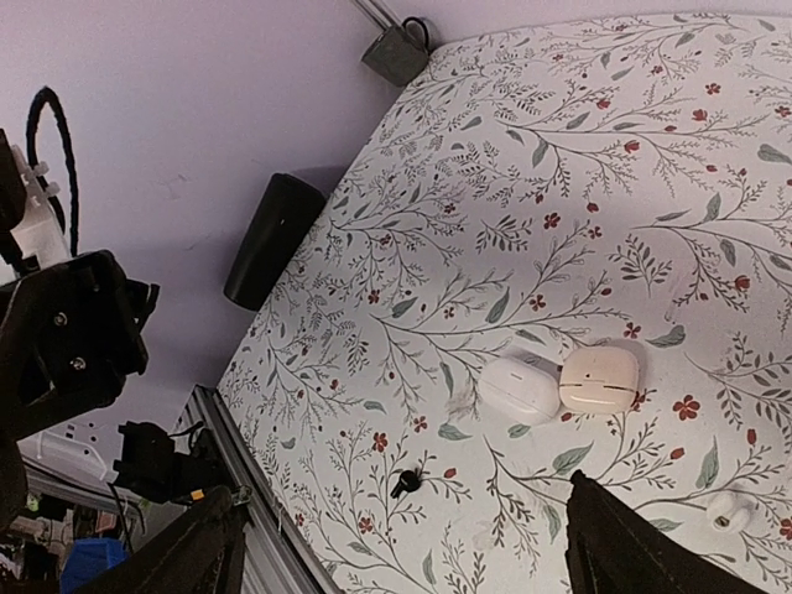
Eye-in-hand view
- the charging case at (512, 386) forward separation from the fingertips along the gripper's axis: 0.16 m
- the charging case at (512, 386) lateral side vs the fingertips: Right
